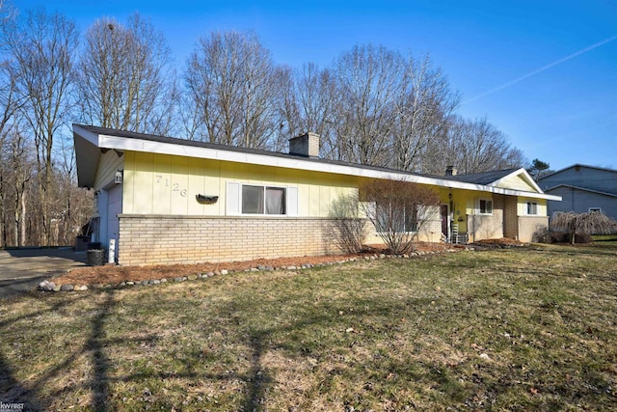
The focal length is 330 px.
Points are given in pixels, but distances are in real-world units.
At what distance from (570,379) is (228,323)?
139 inches

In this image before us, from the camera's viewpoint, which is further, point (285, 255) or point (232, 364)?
point (285, 255)

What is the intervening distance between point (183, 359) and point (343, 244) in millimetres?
7959

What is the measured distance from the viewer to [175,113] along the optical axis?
2342 centimetres

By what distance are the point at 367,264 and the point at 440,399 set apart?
240 inches

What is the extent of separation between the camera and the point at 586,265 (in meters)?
8.91

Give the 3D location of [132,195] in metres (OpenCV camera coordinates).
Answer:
(-3.81, -0.23, 7.13)

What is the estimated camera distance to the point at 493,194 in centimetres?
1756

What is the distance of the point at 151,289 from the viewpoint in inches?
223

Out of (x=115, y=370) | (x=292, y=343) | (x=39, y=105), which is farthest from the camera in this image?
(x=39, y=105)

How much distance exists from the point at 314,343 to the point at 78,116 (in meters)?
22.7

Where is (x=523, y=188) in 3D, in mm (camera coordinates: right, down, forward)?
(12121, -981, 18625)

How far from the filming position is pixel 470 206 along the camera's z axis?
1638cm

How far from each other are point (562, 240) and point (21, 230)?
3112 centimetres

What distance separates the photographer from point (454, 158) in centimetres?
3466

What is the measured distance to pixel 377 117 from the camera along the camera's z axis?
84.4 feet

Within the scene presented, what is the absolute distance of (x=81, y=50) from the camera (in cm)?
1945

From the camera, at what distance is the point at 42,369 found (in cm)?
289

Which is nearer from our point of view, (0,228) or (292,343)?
(292,343)

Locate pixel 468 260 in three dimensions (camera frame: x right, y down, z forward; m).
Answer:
(4.65, 1.60, 9.61)

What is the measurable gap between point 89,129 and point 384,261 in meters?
7.90

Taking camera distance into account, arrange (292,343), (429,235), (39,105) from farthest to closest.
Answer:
(39,105) → (429,235) → (292,343)

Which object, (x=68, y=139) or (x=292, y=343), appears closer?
(x=292, y=343)
